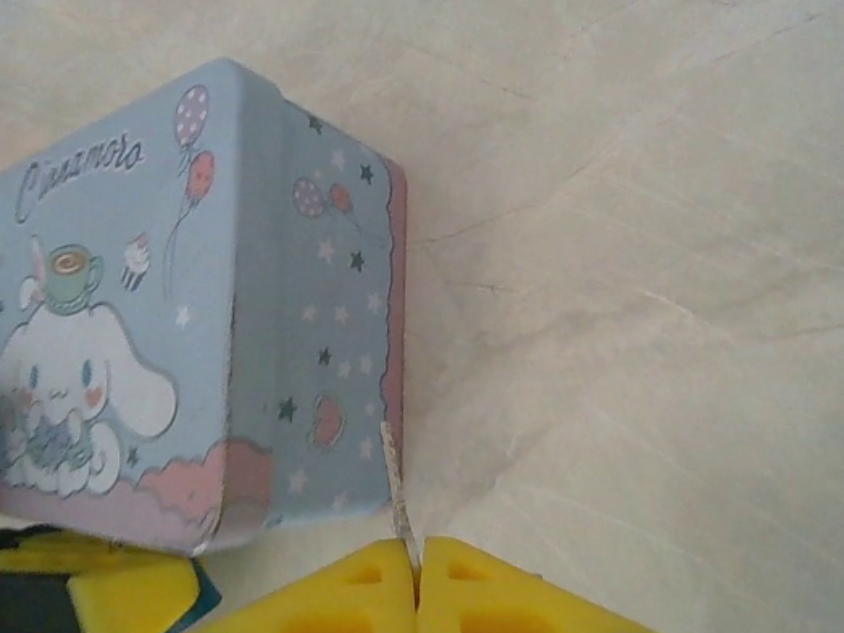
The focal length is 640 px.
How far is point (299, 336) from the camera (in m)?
0.172
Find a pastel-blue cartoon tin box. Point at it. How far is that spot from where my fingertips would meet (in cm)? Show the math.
Where the fingertips would meet: at (415, 575), depth: about 9.3 cm
Pastel-blue cartoon tin box: at (178, 351), depth: about 16.2 cm
Forward = object depth - fingertip depth = 16.2 - 9.3 = 6.9 cm
Right of the fingertips: about -6.0 cm
Down from the fingertips: about -3.1 cm
Distance = sqrt(forward^2 + right^2 + down^2) = sqrt(6.9^2 + (-6.0)^2 + (-3.1)^2) = 9.7 cm
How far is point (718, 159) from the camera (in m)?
0.164
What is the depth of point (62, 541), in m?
0.221
